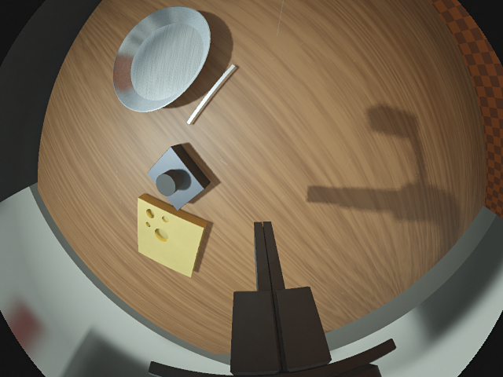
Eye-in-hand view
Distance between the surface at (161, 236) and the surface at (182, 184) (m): 0.112 metres
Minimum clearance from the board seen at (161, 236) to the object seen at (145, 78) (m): 0.117 metres
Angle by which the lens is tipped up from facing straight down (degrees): 21 deg
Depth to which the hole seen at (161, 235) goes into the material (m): 0.008 metres
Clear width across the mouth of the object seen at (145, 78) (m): 0.134 metres
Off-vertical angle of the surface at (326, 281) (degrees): 90 deg
